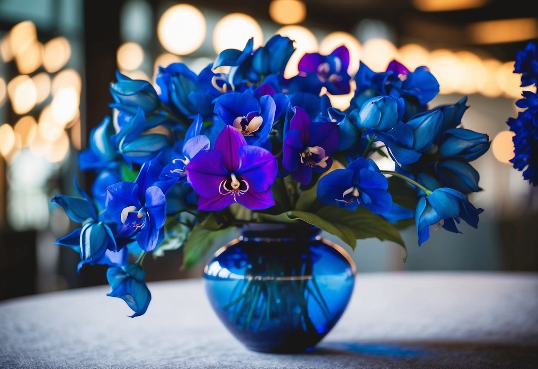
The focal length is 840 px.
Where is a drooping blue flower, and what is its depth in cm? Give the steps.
Location: (91, 233)
Endpoints: (63, 195), (114, 264)
Size in pixels = √((114 - 63)² + (264 - 195)²) = 86 px
Physical size ≈ 9.0 cm
Depth = focal length × physical size / size in pixels = 840 × 9.0 / 86 = 87.9 cm
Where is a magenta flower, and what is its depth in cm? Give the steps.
Location: (233, 174)
Endpoints: (186, 171), (276, 176)
Size in pixels = √((276 - 186)² + (176 - 171)²) = 90 px
Physical size ≈ 8.8 cm
Depth = focal length × physical size / size in pixels = 840 × 8.8 / 90 = 82.1 cm
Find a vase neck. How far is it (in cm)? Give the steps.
Location: (279, 231)
Endpoints: (240, 231), (320, 231)
Size in pixels = 320 - 240 = 80 px
Physical size ≈ 9.1 cm
Depth = focal length × physical size / size in pixels = 840 × 9.1 / 80 = 95.5 cm
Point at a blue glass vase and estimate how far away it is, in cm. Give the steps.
Location: (279, 285)
Endpoints: (206, 288), (353, 283)
Size in pixels = √((353 - 206)² + (288 - 283)²) = 147 px
Physical size ≈ 16.6 cm
Depth = focal length × physical size / size in pixels = 840 × 16.6 / 147 = 94.9 cm
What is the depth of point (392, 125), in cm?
85.8
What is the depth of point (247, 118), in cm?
86.2
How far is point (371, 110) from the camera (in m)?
0.856
